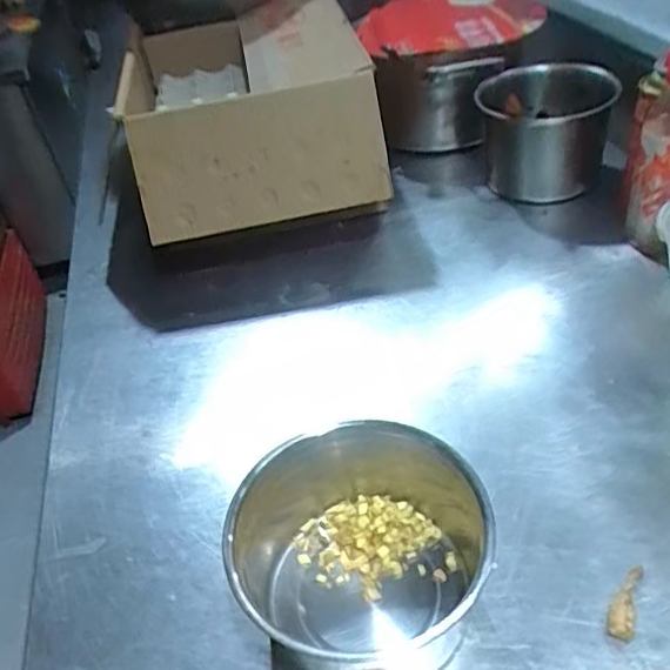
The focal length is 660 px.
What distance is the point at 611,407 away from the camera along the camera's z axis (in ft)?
2.024

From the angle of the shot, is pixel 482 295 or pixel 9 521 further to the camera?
pixel 9 521

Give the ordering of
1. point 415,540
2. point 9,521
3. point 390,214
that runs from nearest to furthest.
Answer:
point 415,540 → point 390,214 → point 9,521

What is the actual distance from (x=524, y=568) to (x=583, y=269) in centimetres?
41.9

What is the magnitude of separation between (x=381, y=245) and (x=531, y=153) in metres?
0.245

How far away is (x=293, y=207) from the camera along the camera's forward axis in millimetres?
819

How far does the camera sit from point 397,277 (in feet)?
2.643

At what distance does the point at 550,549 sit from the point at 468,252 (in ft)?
1.405

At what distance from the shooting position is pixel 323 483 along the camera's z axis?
0.553 m

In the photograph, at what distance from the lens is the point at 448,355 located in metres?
0.685

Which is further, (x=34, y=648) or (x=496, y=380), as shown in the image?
(x=496, y=380)

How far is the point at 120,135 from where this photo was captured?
1.122 metres

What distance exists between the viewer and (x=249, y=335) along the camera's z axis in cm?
75.1

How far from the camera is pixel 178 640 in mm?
489

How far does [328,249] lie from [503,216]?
0.812 ft

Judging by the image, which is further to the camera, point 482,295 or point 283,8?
point 283,8

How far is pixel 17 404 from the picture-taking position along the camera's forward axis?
174.1 centimetres

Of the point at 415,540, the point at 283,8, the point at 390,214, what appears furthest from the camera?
the point at 283,8

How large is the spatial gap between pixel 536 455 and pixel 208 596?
303mm

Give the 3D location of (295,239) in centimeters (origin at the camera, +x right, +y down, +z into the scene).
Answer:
(-5.2, -12.6, 86.1)

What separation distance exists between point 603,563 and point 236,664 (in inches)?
11.17

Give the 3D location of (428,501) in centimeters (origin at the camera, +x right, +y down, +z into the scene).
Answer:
(7.8, 13.9, 54.6)

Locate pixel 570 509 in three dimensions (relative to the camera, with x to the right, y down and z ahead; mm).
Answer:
(194, 143, 538)
